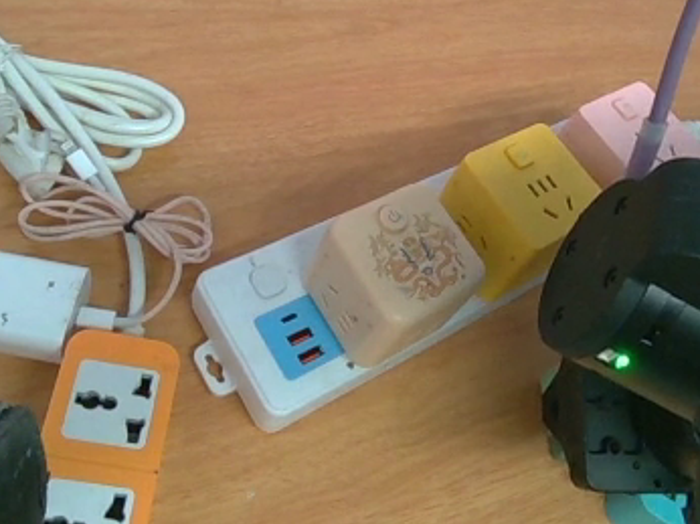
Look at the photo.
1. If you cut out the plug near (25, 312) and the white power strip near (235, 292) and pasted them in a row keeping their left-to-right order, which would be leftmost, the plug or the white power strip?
the plug
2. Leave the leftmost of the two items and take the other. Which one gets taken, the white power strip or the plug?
the white power strip
